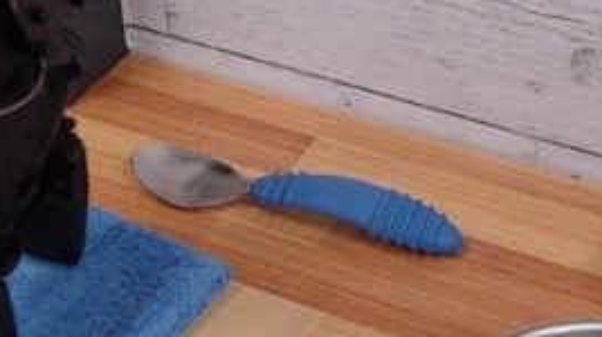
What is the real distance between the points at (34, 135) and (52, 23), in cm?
4.9
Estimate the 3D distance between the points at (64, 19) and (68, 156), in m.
0.072
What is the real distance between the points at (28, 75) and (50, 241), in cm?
10.7
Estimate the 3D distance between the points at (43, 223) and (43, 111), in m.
0.049
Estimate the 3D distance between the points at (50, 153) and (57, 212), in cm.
2.5
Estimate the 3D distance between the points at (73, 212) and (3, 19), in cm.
11.1
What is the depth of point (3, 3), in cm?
37.6
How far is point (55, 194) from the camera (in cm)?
47.6
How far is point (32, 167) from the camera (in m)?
0.437
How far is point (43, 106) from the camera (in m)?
0.457
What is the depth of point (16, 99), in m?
0.394
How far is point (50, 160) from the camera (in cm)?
46.7
